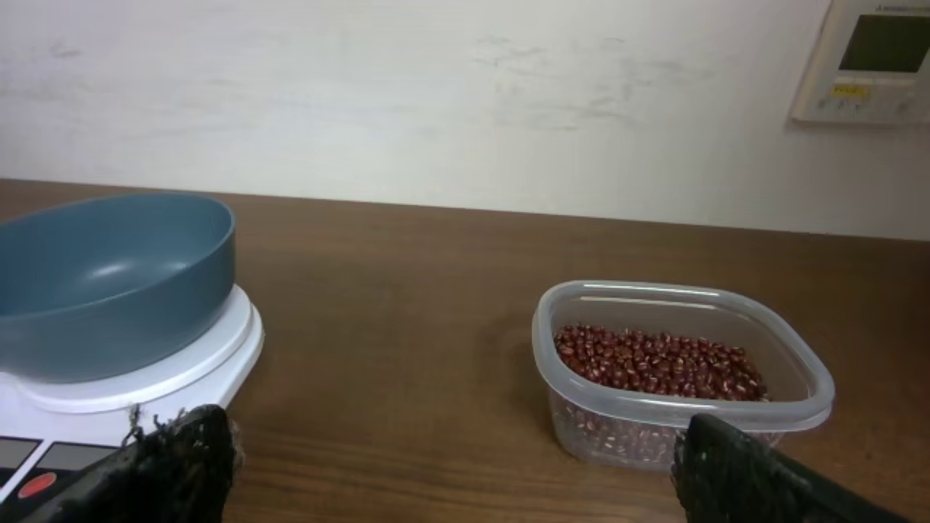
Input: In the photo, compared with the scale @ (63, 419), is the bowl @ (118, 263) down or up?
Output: Up
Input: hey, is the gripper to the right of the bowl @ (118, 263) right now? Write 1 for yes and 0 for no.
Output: 1
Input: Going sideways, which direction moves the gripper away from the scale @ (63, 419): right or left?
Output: Right
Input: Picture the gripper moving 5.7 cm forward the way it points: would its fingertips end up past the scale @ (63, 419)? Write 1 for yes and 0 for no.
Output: 0
